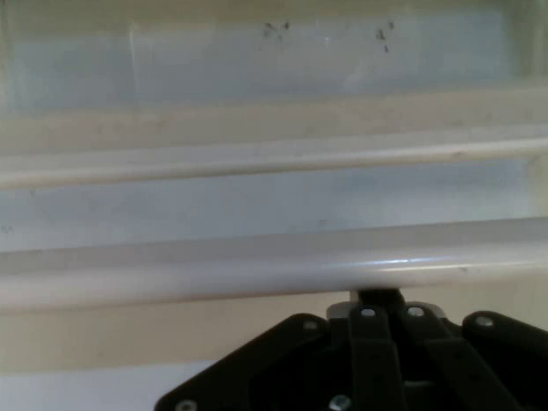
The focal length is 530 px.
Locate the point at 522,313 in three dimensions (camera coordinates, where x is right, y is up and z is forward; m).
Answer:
(0.134, -0.058, 0.288)

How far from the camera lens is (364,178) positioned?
322 mm

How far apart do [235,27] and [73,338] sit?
0.223 m

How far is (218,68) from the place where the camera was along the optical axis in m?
0.354

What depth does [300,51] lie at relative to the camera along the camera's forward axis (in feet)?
1.171

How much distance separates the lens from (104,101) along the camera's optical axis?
0.347 m

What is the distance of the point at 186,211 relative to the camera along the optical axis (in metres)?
0.318

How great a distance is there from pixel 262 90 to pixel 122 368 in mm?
189

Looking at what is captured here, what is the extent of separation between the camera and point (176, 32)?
14.35 inches

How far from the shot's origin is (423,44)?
0.356 m

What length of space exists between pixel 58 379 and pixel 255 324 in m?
0.107

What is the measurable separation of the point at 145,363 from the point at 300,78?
0.200m

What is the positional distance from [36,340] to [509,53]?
1.108ft

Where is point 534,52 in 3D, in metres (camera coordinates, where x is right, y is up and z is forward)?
(0.170, 0.100, 0.350)

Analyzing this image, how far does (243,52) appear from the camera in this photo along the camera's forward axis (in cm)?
35.8

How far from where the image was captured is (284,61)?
355 millimetres

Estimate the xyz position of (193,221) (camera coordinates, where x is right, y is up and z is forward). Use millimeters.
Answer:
(-48, -10, 315)

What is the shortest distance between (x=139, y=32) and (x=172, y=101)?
60 mm
